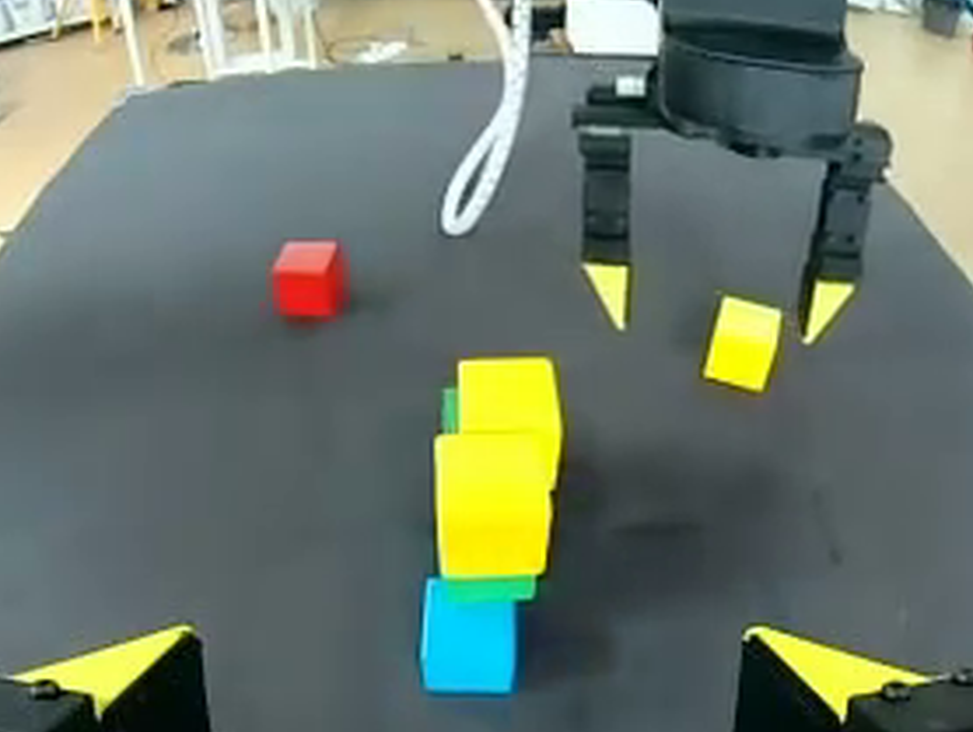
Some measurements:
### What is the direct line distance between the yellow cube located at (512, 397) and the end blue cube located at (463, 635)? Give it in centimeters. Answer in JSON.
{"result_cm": 7.9}

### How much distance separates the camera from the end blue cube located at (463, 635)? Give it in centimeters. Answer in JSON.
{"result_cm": 22.9}

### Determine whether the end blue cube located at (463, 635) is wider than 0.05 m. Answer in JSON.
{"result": false}

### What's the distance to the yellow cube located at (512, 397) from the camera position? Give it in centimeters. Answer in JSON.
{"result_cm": 22.1}

